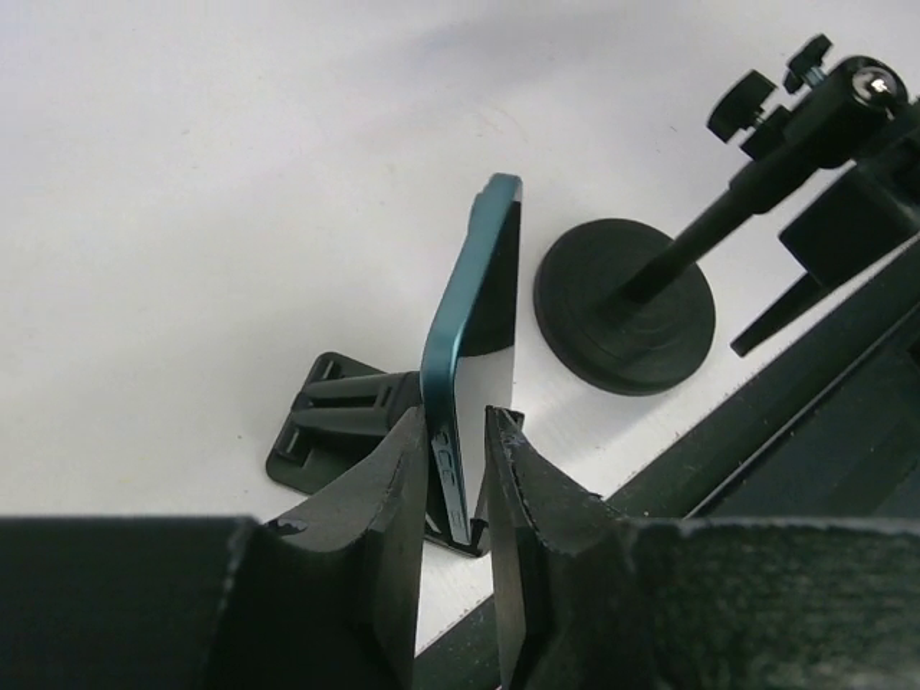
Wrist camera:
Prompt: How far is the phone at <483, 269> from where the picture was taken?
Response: 12.7 centimetres

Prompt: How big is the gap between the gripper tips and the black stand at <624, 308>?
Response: 19.4 centimetres

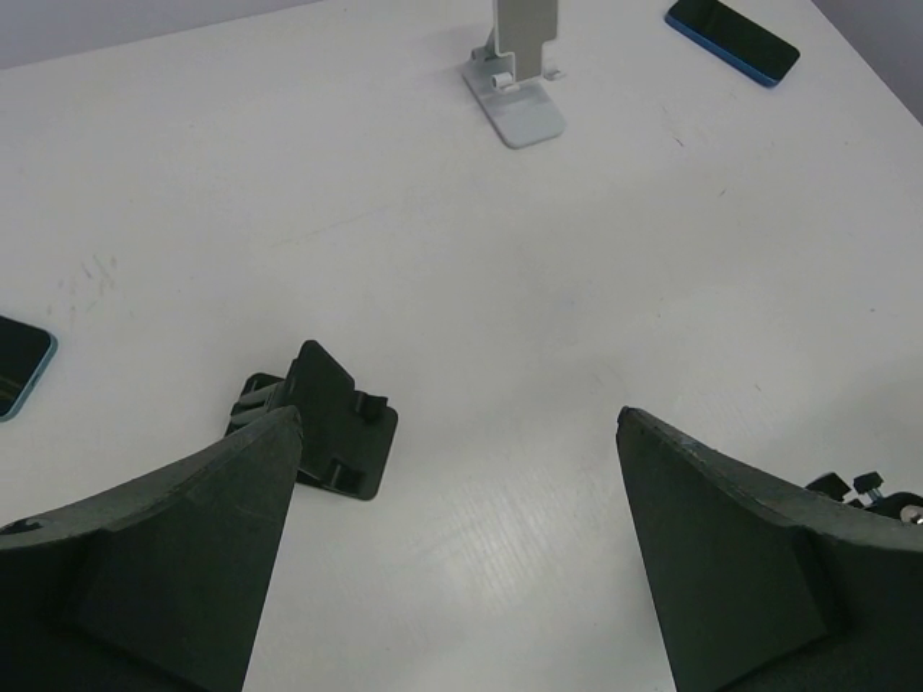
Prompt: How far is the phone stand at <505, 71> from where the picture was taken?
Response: 50.5 centimetres

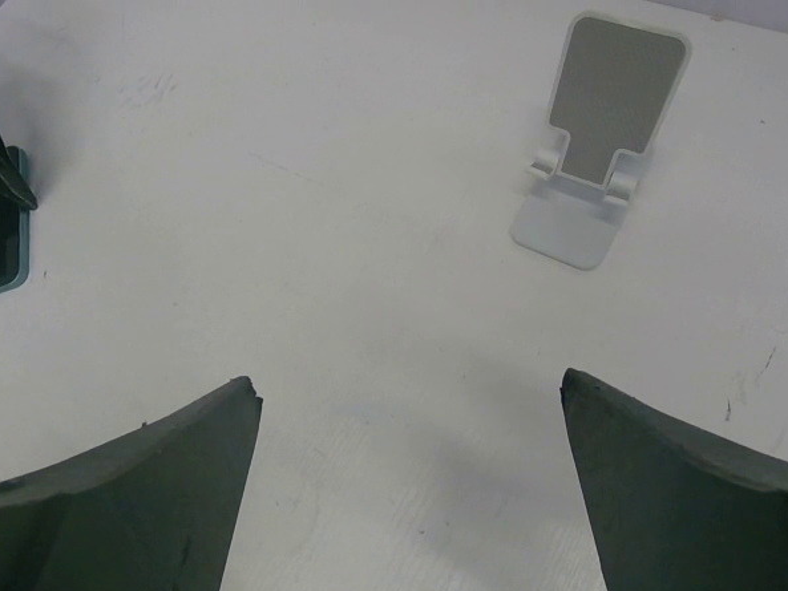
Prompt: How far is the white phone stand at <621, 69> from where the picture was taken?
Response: 28.0 centimetres

